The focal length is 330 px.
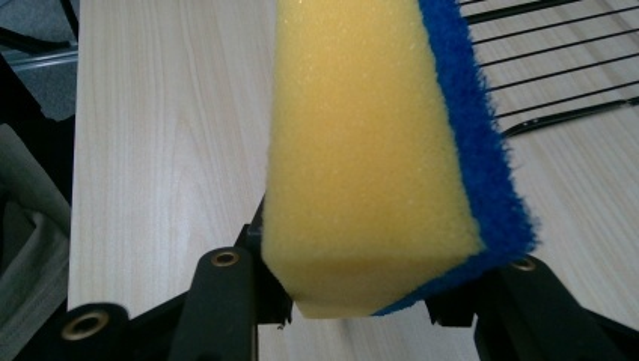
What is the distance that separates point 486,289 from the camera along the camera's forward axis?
0.227ft

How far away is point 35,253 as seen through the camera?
257 millimetres

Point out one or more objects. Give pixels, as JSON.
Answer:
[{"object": "sponge", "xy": [369, 151]}]

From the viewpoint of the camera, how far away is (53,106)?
1.019m

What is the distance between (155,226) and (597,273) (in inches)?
9.79

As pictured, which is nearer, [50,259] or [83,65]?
[83,65]

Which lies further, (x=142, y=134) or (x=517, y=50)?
(x=517, y=50)

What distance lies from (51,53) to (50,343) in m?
1.411

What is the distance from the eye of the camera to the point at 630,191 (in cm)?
19.7

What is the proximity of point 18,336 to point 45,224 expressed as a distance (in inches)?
3.29

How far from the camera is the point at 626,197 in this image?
195 mm

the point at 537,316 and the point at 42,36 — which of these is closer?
the point at 537,316

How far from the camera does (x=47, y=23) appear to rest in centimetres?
114.6

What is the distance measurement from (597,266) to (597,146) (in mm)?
81

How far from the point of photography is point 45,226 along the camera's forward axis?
0.884 ft

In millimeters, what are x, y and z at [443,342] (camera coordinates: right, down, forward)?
(63, 82, 164)

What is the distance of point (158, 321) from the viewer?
6.6cm

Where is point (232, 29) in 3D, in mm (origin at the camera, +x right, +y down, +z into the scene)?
(-68, -119, 257)
